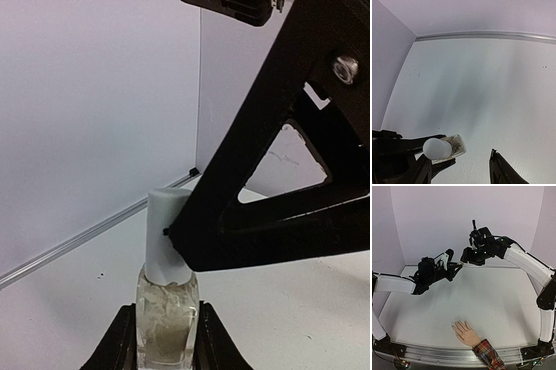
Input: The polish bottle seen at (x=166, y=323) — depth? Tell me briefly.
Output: The polish bottle seen at (x=166, y=323) lies at roughly 0.075 m from the camera.
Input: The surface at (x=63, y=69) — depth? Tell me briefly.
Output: The surface at (x=63, y=69) lies at roughly 0.400 m from the camera.
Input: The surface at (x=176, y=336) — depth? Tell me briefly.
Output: The surface at (x=176, y=336) lies at roughly 0.074 m from the camera.
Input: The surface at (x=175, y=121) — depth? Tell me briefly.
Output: The surface at (x=175, y=121) lies at roughly 0.706 m from the camera.
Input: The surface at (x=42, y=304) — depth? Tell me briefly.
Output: The surface at (x=42, y=304) lies at roughly 0.360 m from the camera.
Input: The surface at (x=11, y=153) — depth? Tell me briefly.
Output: The surface at (x=11, y=153) lies at roughly 0.374 m from the camera.
